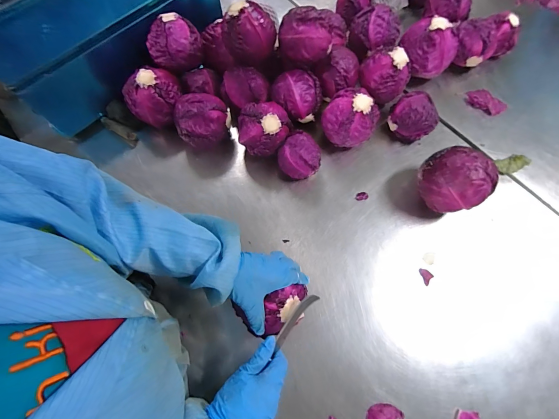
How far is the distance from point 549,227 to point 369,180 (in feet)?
1.31

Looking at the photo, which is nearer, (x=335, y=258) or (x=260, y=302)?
(x=260, y=302)

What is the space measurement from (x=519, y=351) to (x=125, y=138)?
0.95 m

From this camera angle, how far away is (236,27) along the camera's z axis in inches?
22.21

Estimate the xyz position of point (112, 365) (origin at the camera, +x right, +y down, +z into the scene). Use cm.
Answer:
(-14.3, 13.3, 24.2)

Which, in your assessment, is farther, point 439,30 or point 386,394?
point 439,30

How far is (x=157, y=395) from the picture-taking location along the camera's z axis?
27.9cm

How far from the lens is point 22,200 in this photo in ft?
0.80

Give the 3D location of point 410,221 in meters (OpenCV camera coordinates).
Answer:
(0.289, 0.027, 0.617)

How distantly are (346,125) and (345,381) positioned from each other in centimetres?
49.6

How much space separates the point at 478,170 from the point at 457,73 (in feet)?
1.29

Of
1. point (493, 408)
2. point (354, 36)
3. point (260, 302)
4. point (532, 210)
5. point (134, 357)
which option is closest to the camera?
point (134, 357)

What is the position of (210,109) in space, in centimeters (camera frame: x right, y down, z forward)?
(-14.4, -20.9, 59.4)

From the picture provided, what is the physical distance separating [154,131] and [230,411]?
0.62 m

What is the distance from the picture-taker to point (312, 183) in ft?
2.15

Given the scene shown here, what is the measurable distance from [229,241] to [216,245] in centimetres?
2.5

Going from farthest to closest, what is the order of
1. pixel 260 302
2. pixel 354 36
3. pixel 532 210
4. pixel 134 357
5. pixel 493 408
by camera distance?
1. pixel 354 36
2. pixel 532 210
3. pixel 493 408
4. pixel 260 302
5. pixel 134 357

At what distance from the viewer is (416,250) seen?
590 mm

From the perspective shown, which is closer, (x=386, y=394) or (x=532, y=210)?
(x=386, y=394)

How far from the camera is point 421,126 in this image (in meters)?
0.62

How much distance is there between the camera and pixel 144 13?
619 mm

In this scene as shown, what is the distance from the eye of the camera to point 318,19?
22.40 inches

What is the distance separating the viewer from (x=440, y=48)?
64.3 centimetres
